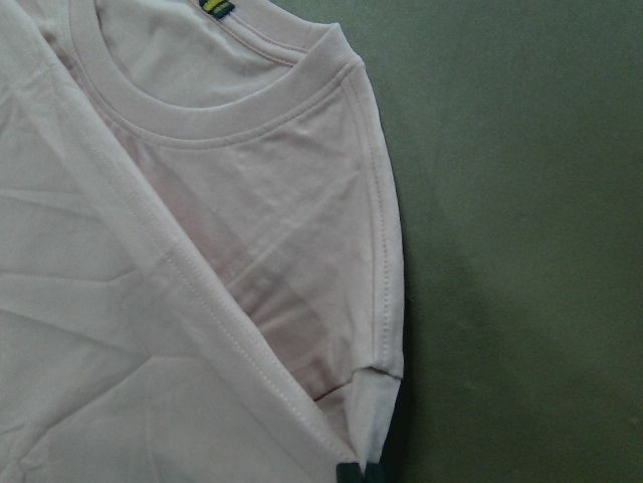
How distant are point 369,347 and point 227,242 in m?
0.082

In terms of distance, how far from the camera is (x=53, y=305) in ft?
0.737

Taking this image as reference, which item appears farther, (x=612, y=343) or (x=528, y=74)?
(x=528, y=74)

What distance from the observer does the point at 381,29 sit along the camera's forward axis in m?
0.213

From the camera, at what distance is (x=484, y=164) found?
19.3 centimetres

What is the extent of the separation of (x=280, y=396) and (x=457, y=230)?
0.096 meters

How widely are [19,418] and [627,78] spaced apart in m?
0.306

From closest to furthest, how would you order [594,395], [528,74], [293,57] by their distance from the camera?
[594,395], [528,74], [293,57]

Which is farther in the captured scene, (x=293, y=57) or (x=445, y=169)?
(x=293, y=57)

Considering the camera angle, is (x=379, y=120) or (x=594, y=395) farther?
(x=379, y=120)

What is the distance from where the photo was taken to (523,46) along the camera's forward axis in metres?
0.198

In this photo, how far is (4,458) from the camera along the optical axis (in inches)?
8.46

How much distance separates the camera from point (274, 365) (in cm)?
18.2

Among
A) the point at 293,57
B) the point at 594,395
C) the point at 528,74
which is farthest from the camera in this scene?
the point at 293,57

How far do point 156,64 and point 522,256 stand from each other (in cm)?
19.6

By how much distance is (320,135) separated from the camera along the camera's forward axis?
0.210 meters

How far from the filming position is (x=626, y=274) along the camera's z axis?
17.5 cm

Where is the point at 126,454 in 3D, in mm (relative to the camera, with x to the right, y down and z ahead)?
(-86, 94, 204)

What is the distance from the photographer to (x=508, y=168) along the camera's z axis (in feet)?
0.625

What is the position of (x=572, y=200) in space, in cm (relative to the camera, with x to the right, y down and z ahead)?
(9.8, -1.6, 18.3)

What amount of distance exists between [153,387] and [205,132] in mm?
120

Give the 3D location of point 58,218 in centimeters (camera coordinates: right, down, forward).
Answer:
(-13.2, -1.1, 23.2)
